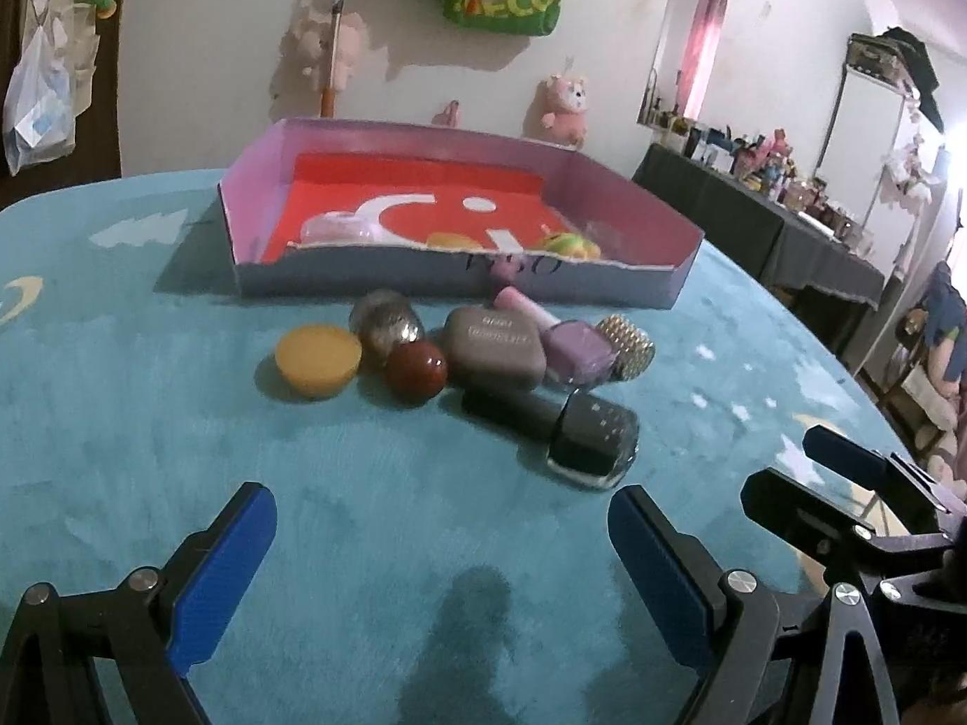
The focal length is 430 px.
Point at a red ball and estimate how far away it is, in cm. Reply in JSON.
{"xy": [417, 365], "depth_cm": 17.8}
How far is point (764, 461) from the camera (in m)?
0.19
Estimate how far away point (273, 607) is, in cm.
11.1
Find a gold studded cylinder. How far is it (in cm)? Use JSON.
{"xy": [635, 349], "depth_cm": 21.5}
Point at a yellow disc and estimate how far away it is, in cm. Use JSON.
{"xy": [321, 356], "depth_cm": 17.9}
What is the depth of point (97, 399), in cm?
15.3
